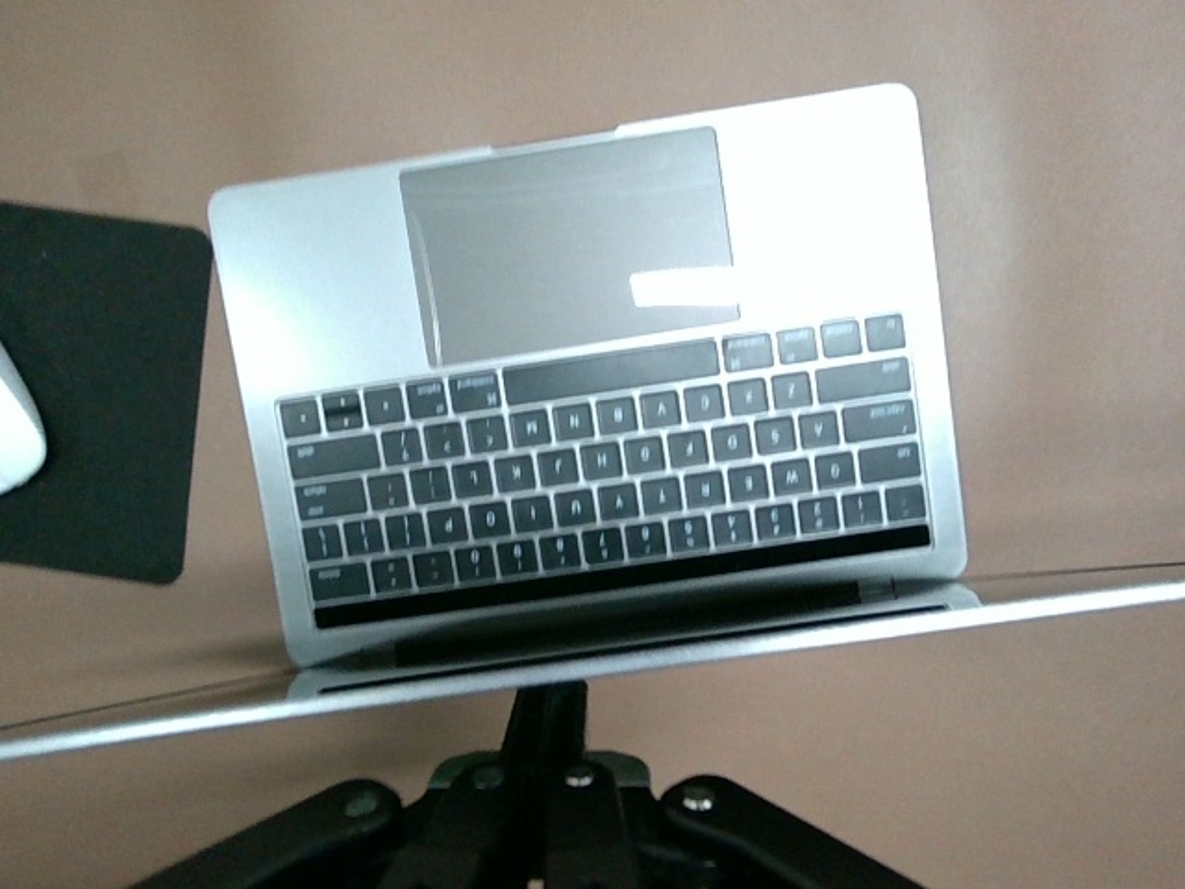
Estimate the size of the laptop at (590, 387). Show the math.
Real span ~ 30.2 cm
Edges: (251, 440), (941, 333)
Span in pixels = sqrt((941 - 251)**2 + (440 - 333)**2) = 698 px
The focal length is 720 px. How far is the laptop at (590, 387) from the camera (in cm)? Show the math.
Depth = focal length * real span / span in pixels = 720 * 30.2 / 698 = 31.2 cm
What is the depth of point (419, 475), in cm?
31.2
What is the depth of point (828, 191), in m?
0.30
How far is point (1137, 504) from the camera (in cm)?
31.3
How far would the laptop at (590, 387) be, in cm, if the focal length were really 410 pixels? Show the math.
Depth = focal length * real span / span in pixels = 410 * 30.2 / 698 = 17.7 cm
